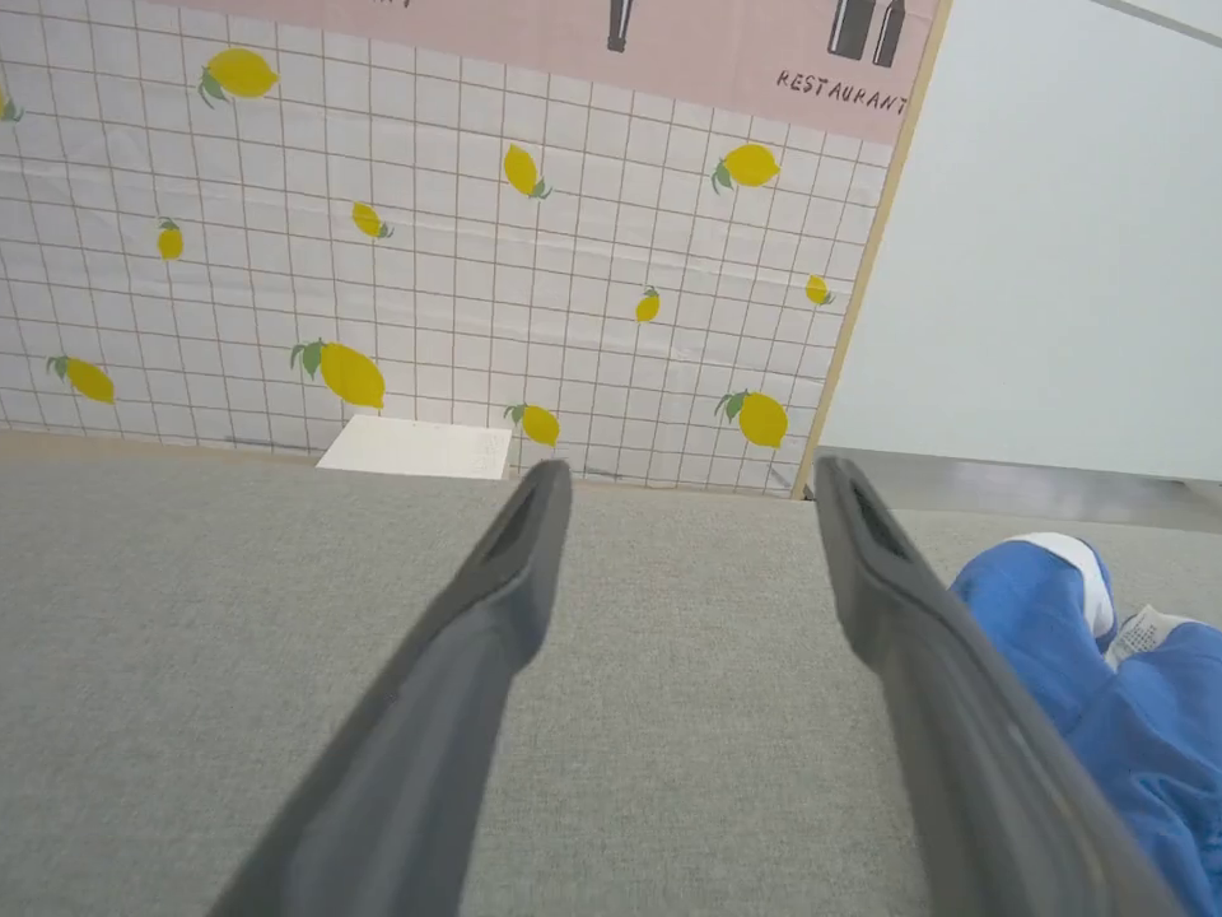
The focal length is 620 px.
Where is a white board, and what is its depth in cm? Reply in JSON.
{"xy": [1155, 192], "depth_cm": 103.2}
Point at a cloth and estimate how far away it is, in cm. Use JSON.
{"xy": [1188, 736], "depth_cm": 20.4}
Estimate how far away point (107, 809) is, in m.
0.190
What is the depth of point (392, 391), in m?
0.870
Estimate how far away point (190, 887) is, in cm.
17.6
